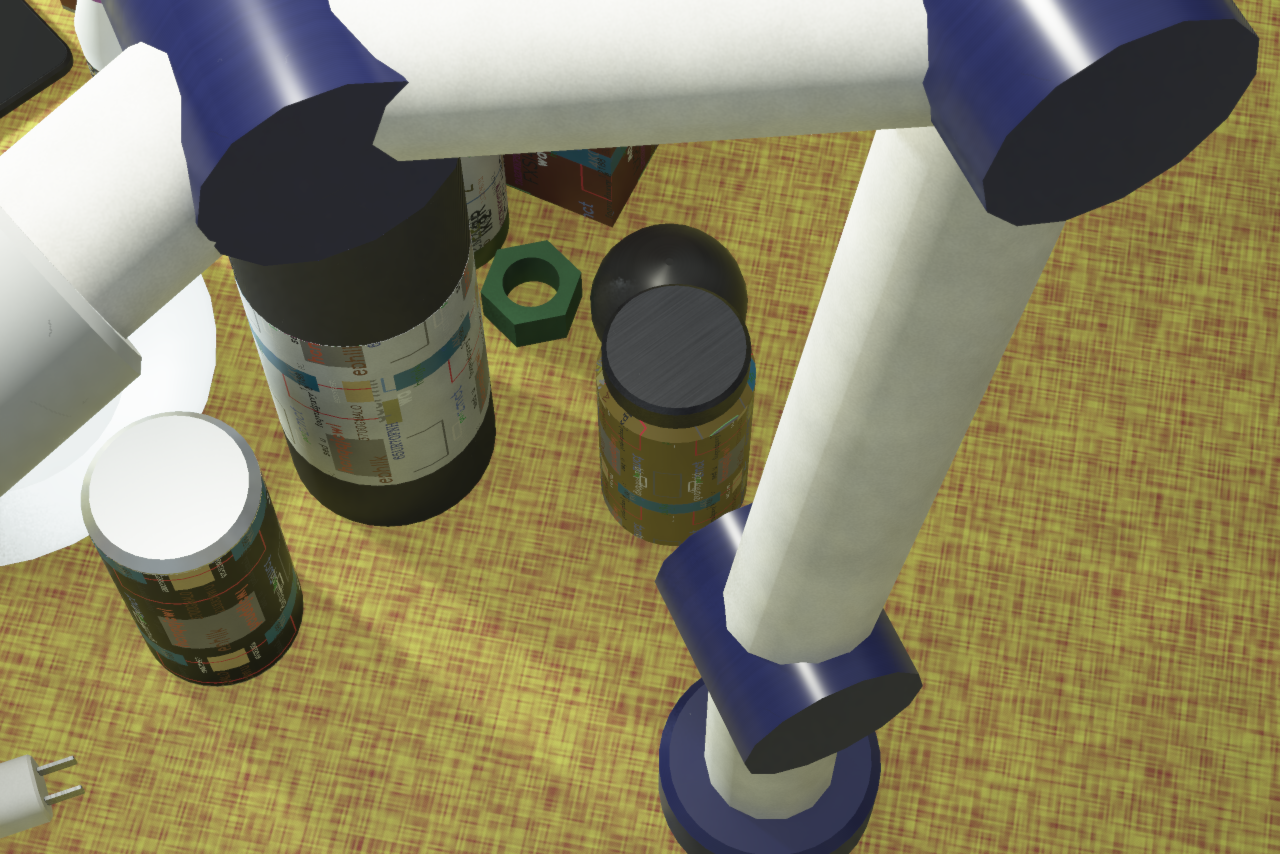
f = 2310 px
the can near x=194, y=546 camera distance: 82.8 cm
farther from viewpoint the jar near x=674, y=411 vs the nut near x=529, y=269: the nut
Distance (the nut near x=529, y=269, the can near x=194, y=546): 24.1 cm
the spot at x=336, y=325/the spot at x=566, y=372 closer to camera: the spot at x=336, y=325
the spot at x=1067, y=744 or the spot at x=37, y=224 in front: the spot at x=37, y=224
